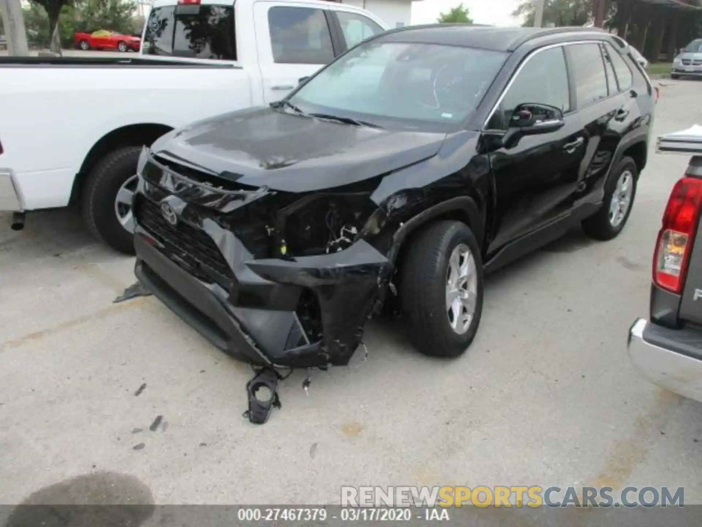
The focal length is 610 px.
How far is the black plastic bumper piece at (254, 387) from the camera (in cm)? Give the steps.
Opposite edges: (265, 367), (261, 424)
Physical size ≈ 28.8 cm
Size in pixels = √((265 - 261)² + (424 - 367)²) = 57 px
Depth = focal length × physical size / size in pixels = 610 × 28.8 / 57 = 308.2 cm
